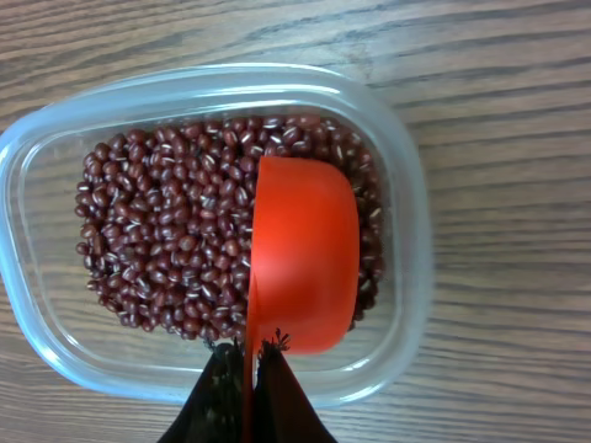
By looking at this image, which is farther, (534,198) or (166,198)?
(534,198)

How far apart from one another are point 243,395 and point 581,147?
17.7cm

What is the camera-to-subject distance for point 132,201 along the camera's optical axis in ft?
0.547

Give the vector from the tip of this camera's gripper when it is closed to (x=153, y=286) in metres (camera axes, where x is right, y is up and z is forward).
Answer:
(-0.053, 0.006, 0.074)

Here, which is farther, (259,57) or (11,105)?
(11,105)

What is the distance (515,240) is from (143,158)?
169 millimetres

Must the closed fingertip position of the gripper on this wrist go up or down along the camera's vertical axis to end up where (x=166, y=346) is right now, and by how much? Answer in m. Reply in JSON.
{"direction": "down", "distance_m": 0.041}

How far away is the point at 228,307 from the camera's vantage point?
0.164m

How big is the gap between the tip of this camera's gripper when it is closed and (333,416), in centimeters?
15.8

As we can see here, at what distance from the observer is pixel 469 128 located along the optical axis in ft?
0.589

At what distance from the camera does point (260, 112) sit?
159 millimetres

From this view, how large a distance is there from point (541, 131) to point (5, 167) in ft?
0.697

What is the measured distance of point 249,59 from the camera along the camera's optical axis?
0.184m

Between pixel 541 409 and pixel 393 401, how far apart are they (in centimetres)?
7.0

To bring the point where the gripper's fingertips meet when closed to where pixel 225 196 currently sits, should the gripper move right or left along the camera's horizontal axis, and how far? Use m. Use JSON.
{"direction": "left", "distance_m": 0.019}

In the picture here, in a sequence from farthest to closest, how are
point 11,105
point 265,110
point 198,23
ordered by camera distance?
point 11,105, point 198,23, point 265,110

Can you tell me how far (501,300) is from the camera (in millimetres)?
198

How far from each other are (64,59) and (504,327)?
258 mm

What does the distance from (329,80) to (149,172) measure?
0.289 feet

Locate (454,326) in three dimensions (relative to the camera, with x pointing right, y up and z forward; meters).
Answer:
(0.078, -0.052, 0.205)

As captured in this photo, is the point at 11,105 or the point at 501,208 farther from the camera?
the point at 11,105

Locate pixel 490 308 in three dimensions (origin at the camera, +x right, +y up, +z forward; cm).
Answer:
(9.2, -4.1, 20.0)

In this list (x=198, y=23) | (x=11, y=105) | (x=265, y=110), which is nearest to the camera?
(x=265, y=110)

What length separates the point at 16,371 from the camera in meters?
0.260

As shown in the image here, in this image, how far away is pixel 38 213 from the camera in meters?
0.222

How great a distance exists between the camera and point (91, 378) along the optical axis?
0.155 m

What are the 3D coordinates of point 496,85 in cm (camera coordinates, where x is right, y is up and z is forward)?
(8.3, 5.7, 17.4)
